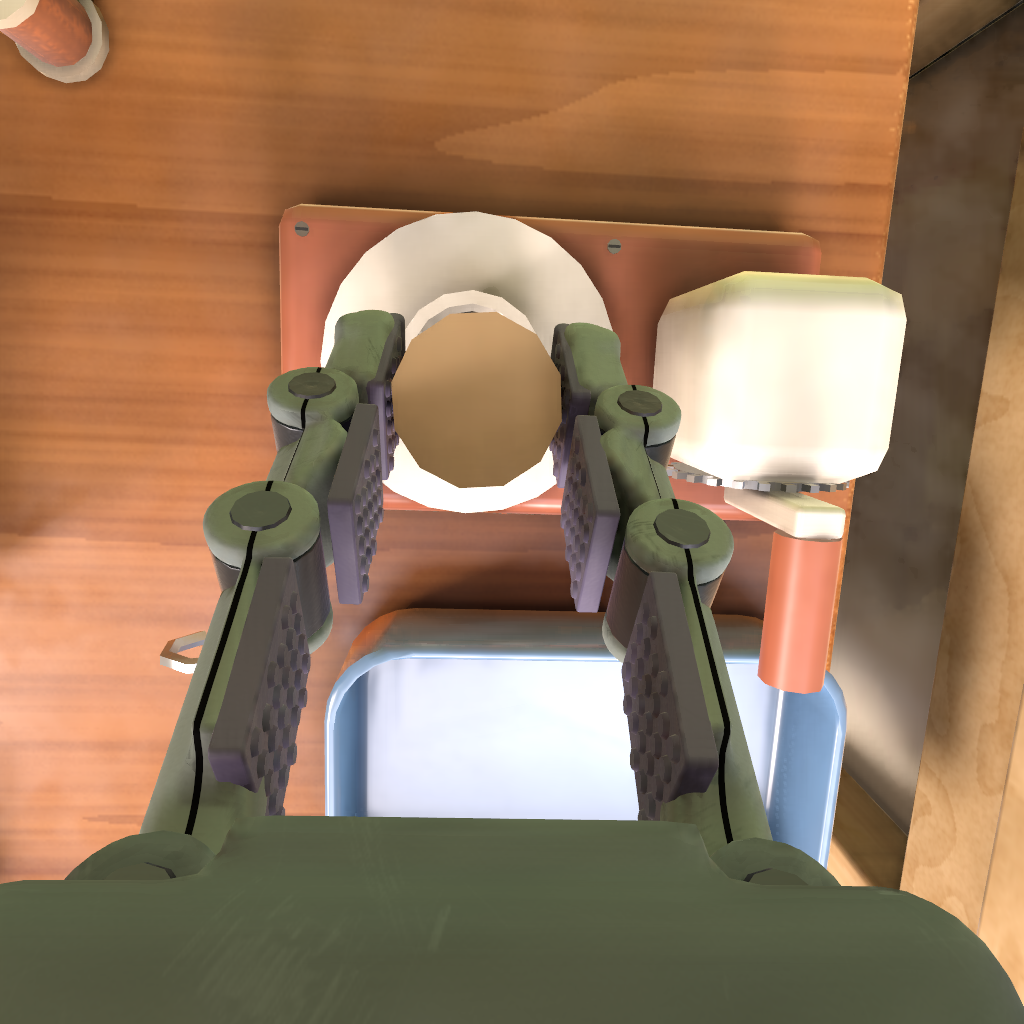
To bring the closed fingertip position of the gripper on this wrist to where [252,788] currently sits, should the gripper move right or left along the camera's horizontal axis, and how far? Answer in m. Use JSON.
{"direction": "left", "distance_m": 0.020}

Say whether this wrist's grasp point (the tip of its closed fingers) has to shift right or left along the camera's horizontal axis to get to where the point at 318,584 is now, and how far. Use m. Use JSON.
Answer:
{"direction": "left", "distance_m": 0.021}

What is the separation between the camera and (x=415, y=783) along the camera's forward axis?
0.317 m

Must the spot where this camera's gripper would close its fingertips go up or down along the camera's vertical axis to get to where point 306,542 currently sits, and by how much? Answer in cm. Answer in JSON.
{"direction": "down", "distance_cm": 2.3}

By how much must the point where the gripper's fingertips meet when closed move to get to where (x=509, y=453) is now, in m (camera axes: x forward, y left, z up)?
(-0.017, -0.006, -0.009)

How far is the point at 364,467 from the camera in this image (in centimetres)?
10.8

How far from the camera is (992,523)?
318 mm

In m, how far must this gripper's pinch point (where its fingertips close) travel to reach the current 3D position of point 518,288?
0.122

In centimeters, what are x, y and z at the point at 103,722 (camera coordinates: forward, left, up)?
(30.8, 17.7, -9.1)

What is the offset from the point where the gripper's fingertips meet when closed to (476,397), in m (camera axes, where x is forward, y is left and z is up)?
(-0.019, -0.001, 0.000)

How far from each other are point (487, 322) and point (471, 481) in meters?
0.027

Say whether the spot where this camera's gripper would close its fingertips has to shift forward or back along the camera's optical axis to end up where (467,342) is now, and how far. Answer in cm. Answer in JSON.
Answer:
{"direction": "back", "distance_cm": 2.1}

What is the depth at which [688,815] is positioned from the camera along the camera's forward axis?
76 mm

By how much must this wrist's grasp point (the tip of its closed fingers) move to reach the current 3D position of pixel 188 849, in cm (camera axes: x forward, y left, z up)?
(-7.7, 2.1, -4.9)

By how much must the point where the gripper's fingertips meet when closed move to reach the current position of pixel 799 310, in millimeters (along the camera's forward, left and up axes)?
(55, -85, 36)

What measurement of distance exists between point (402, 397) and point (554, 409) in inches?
1.01

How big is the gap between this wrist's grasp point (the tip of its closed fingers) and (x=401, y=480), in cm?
12.2

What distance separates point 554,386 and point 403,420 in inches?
1.03

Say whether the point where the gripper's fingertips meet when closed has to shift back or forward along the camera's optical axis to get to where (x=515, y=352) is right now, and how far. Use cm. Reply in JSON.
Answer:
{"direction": "back", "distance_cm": 2.0}

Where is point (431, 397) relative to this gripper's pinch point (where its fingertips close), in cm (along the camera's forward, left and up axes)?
(-2.0, 0.7, 0.0)
